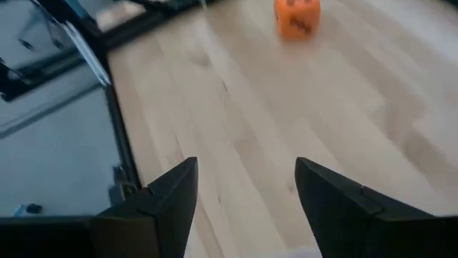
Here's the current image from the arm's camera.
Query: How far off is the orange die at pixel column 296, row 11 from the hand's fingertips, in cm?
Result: 44.1 cm.
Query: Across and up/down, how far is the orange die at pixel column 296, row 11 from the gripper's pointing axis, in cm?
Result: 12.2 cm to the right and 10.9 cm up.
